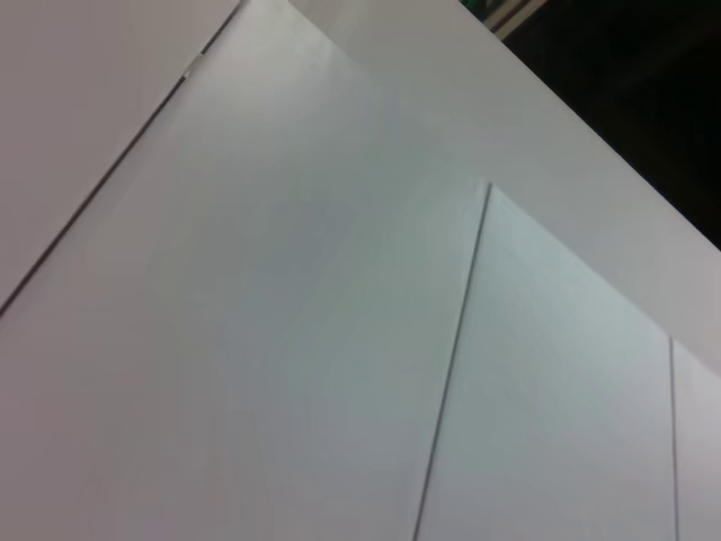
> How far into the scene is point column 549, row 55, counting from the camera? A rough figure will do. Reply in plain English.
From where the picture was taken, point column 549, row 55 is about 250 cm away.
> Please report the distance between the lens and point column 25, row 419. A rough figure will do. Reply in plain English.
Relative to the camera, point column 25, row 419 sits at a depth of 49 cm.
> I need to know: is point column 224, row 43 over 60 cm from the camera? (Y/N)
Y
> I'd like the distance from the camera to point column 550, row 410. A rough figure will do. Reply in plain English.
Point column 550, row 410 is at a depth of 83 cm.
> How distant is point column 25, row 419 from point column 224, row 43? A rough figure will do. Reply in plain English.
The distance of point column 224, row 43 from point column 25, row 419 is about 46 cm.
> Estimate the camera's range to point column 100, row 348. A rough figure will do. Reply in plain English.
The camera's distance to point column 100, row 348 comes out to 53 cm.
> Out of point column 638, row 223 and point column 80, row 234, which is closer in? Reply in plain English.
Between point column 638, row 223 and point column 80, row 234, the one that comes first in depth is point column 80, row 234.
